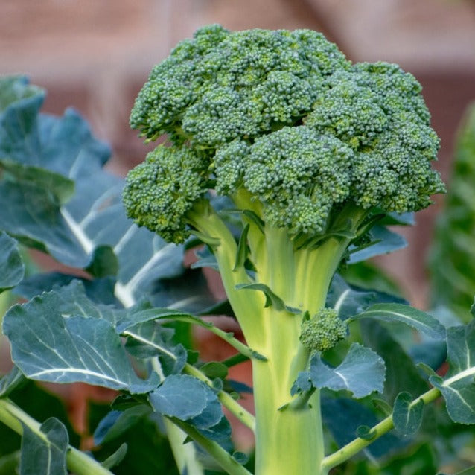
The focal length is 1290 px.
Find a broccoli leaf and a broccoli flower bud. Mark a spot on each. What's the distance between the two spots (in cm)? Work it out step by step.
Broccoli leaf: at (404, 318), depth: about 57.1 cm
Broccoli flower bud: at (165, 190), depth: about 59.9 cm
Offset across the image: about 12.2 cm
Depth offset = 59.9 - 57.1 = 2.8 cm
Total distance = sqrt(offset across the image^2 + depth offset^2) = sqrt(12.2^2 + 2.8^2) = 12.5 cm
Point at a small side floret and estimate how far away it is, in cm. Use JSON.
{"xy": [322, 330], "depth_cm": 56.6}
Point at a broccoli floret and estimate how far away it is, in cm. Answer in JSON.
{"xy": [284, 130], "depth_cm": 57.7}
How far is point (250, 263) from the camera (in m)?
0.621
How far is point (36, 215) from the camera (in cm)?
75.0
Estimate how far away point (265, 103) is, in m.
0.583
